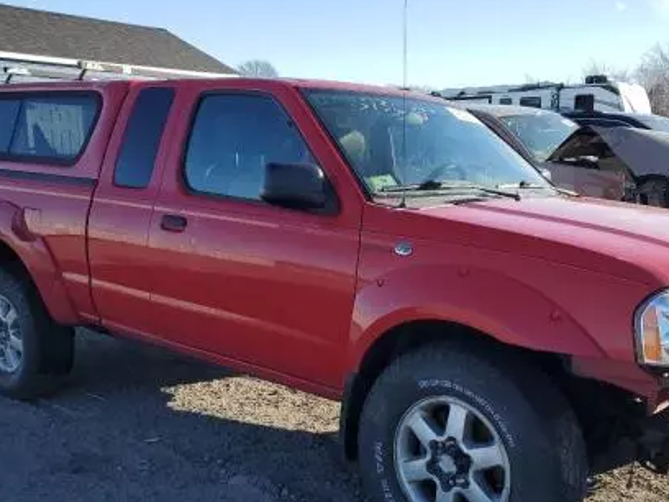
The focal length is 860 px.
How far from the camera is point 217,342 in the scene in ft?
14.3

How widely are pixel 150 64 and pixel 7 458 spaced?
17.5m

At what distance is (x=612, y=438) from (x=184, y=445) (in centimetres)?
248

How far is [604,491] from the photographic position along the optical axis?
408 cm

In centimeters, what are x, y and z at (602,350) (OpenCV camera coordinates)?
(92, 34, 290)

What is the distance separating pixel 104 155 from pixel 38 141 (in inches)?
33.3

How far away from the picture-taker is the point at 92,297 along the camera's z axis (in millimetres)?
5065

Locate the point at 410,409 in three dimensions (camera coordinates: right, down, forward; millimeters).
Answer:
(306, 635, 3415)

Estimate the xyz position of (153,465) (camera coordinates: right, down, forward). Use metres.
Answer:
(-0.95, 1.12, 4.49)

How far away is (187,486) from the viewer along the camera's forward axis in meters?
4.20

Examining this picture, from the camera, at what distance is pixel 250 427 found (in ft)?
16.8

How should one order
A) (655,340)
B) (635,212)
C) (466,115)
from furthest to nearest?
(466,115)
(635,212)
(655,340)

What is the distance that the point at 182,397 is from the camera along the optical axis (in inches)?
224

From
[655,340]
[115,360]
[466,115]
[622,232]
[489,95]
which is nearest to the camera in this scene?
[655,340]

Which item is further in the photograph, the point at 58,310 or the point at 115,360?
the point at 115,360

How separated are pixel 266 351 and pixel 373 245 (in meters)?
0.87

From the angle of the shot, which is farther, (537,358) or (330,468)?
(330,468)

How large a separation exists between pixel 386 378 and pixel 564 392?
0.72 metres

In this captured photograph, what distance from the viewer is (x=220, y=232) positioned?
418cm

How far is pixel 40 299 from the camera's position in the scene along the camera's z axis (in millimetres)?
5544

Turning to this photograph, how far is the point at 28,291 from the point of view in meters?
5.53

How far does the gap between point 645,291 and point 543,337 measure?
0.38m

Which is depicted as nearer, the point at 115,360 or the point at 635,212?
the point at 635,212
